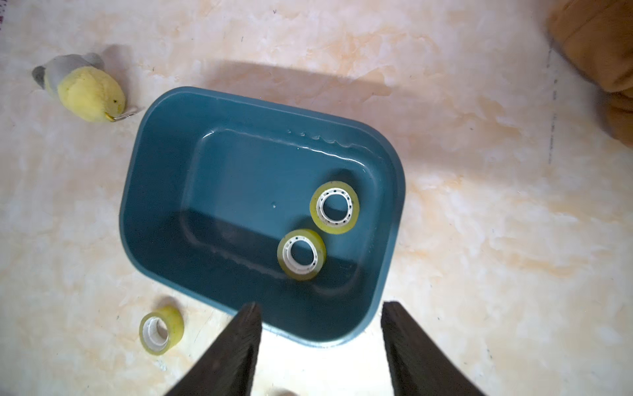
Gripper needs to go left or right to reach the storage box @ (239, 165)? Left.
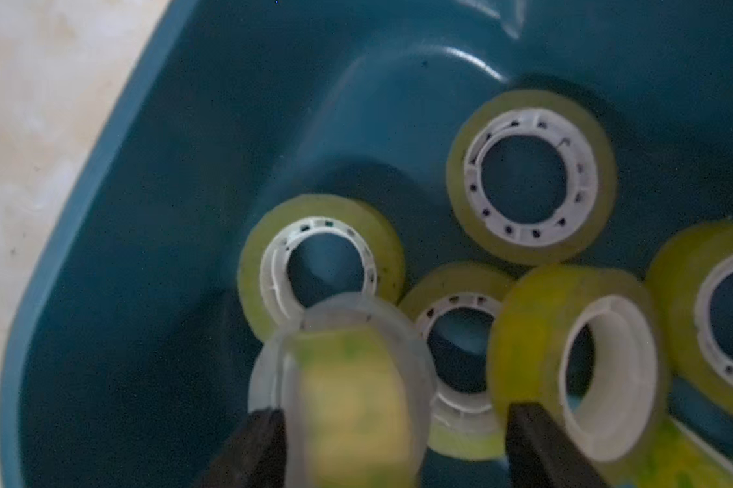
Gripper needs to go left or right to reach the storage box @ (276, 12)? Left.
